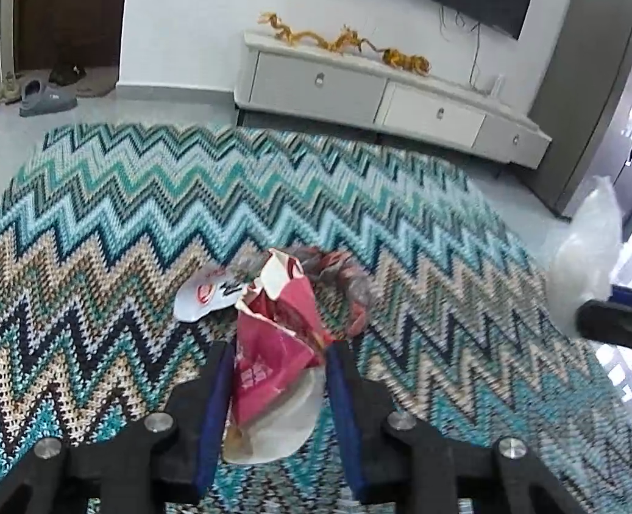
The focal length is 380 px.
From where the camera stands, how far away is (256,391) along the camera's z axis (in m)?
0.10

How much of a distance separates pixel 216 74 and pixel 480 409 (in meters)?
1.82

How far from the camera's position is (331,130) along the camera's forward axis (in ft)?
5.90

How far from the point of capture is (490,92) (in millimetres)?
1952

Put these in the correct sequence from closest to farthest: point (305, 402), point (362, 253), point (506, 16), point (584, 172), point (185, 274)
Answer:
1. point (305, 402)
2. point (185, 274)
3. point (362, 253)
4. point (506, 16)
5. point (584, 172)

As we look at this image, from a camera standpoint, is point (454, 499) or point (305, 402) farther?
point (305, 402)

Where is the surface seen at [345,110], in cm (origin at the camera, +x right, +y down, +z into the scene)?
(14.5, -66.4, 161.8)

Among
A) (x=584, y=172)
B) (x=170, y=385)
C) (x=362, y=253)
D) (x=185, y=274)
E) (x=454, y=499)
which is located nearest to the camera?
(x=454, y=499)

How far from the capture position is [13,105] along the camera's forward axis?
1.37 m

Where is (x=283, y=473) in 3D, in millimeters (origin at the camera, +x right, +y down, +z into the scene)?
(-15, 116, 176)

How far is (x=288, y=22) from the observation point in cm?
151.8

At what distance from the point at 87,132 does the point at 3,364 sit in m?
0.32

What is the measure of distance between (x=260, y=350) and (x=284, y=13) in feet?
5.93

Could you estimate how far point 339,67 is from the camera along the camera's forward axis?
1.47 meters

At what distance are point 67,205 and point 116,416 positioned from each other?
0.21 metres

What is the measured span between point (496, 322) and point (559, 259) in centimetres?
18.5

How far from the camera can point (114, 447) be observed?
65mm

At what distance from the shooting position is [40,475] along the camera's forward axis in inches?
2.08

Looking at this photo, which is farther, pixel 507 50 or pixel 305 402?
pixel 507 50

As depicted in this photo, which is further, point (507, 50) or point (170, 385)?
point (507, 50)

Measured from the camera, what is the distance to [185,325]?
0.753ft

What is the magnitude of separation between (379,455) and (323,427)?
140 mm

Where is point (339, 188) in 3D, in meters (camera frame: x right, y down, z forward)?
(0.027, -0.075, 0.408)
